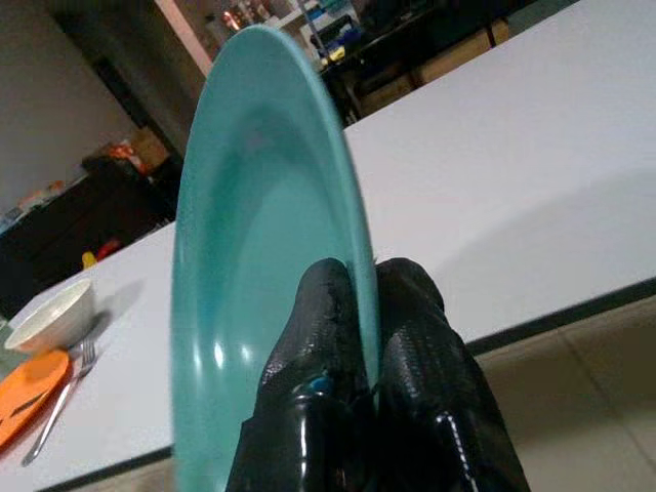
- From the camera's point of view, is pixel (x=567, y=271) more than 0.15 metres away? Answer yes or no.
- Yes
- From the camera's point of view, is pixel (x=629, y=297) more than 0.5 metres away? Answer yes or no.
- No
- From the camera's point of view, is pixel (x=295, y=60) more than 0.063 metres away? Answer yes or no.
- Yes
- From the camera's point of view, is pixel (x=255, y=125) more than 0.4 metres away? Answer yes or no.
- No
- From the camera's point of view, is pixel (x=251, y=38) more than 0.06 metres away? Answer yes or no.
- Yes
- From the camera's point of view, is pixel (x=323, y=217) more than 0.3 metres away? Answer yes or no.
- No
